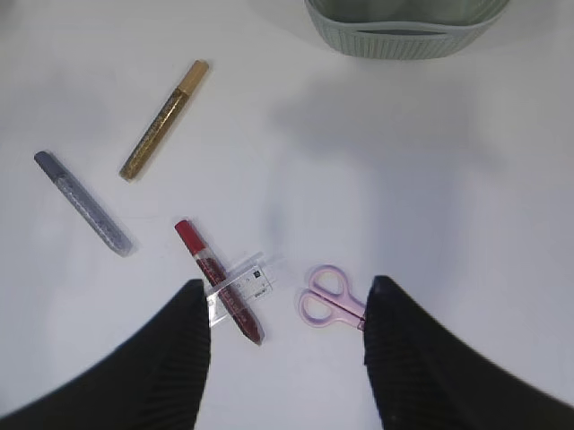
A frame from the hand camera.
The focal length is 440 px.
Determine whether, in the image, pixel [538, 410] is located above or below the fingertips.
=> Below.
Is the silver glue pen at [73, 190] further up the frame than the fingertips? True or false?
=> True.
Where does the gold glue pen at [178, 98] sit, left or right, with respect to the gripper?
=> Left.
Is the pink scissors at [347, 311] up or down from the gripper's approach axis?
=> Down.
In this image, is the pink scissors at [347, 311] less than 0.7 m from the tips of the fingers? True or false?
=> True.
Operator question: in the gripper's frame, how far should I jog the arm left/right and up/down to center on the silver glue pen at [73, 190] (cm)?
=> 19.4 cm left; 9.3 cm down.
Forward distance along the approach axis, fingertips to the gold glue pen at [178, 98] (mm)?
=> Approximately 313 mm.
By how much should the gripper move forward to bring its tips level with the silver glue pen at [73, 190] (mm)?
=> Approximately 288 mm.
